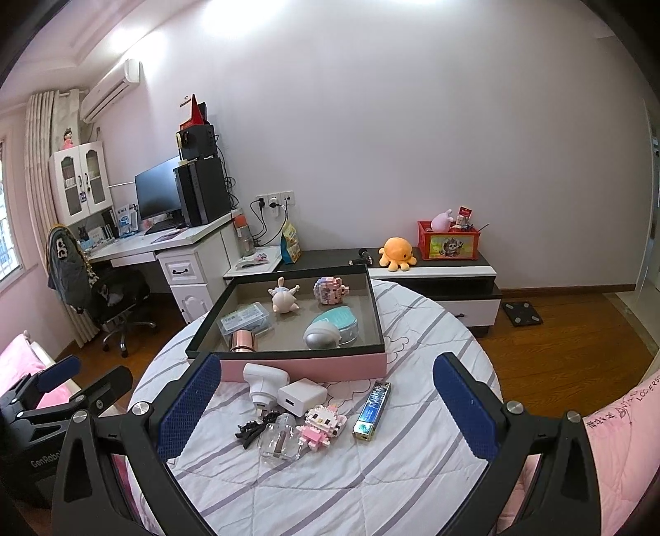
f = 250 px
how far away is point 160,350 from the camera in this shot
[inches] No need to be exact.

Looks like 58 inches.

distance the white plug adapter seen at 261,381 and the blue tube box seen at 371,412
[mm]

Just about 135 millimetres.

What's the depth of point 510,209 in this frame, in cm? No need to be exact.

The camera is 125 centimetres from point 510,209.

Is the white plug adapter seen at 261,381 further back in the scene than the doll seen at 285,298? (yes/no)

No.

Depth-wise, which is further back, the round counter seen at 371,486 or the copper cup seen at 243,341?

The copper cup is further.

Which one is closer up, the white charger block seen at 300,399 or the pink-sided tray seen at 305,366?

The white charger block.

